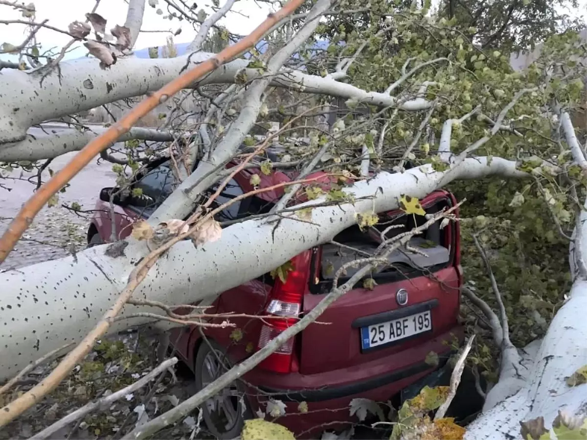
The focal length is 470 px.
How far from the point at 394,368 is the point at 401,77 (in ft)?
8.34

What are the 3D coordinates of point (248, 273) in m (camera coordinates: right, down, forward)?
(-0.17, 0.20, 1.78)

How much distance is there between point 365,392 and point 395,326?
408 millimetres

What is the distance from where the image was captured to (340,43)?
549cm

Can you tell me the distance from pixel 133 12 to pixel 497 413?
219 centimetres

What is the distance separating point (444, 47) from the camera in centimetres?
523

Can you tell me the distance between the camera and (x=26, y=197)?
9.79 meters

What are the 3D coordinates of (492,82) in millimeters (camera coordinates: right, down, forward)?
(1787, -1237, 4219)

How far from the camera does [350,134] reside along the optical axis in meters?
3.12

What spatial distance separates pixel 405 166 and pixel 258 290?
136cm

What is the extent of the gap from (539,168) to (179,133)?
95.9 inches

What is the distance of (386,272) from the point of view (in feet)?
9.04

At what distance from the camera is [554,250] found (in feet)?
15.0

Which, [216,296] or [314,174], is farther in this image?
[314,174]

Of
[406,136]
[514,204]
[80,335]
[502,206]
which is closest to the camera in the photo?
[80,335]

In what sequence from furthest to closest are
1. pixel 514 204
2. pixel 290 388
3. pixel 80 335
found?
pixel 514 204 > pixel 290 388 > pixel 80 335

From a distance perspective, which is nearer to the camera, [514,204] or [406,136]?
[514,204]

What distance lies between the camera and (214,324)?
1251mm

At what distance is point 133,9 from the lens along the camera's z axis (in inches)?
83.7

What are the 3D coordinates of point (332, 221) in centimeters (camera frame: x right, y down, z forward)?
(18, 1, 214)

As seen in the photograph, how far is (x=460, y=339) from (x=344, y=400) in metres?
1.05

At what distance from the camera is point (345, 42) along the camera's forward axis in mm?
5465

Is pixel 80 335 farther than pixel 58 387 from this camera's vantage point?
No
